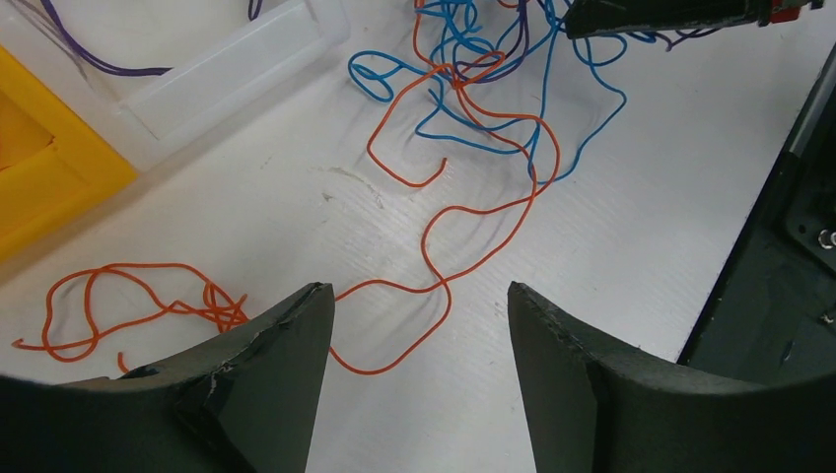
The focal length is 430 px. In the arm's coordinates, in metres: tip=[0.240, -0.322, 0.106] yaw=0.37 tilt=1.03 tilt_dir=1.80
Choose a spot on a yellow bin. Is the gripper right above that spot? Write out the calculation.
Yellow bin: pixel (65, 171)
Spot straight below the gripper: (384, 293)
Offset right in the picture ≈ -0.137 m
Offset up in the picture ≈ 0.048 m
Picture right, in the arm's axes = (cos(yaw), sin(yaw)) = (cos(0.37), sin(0.37)) = (0.932, 0.362)
Picture up, in the arm's axes = (-sin(yaw), cos(yaw)) = (-0.362, 0.932)
Move = offset right × picture right + offset up × picture up = -0.137 × (0.932, 0.362) + 0.048 × (-0.362, 0.932) = (-0.145, -0.005) m
Target = tip + move = (0.240, -0.322) + (-0.145, -0.005) = (0.095, -0.327) m
Length of the move = √((-0.145)² + (-0.005)²) = 0.145 m
Lined up (within 0.02 m)? 0.145 ≥ 0.02, so no
